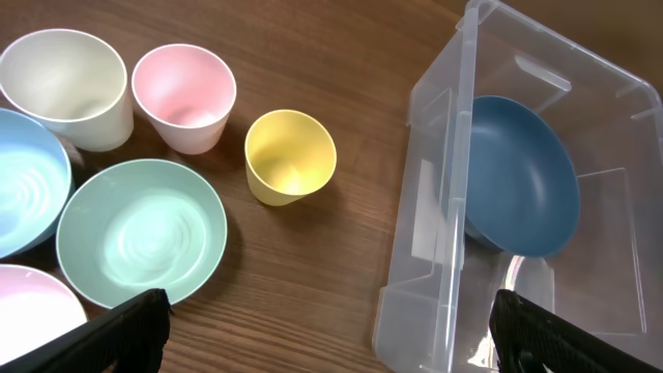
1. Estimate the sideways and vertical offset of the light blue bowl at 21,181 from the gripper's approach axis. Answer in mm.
left: 262; down: 47
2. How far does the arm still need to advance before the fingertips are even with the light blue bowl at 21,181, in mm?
182
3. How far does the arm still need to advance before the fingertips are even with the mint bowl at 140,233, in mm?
177
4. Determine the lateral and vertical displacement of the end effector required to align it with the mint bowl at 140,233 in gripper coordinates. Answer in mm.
left: 170; down: 96
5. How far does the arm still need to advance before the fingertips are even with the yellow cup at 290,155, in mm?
257
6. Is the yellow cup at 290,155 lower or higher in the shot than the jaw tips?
higher
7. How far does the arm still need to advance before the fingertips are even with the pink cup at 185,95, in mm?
260
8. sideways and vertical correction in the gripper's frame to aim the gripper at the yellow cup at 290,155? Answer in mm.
left: 43; down: 53
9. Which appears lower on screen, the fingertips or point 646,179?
the fingertips
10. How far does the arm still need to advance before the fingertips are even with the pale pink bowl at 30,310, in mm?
118
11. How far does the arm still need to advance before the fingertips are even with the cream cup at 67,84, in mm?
220
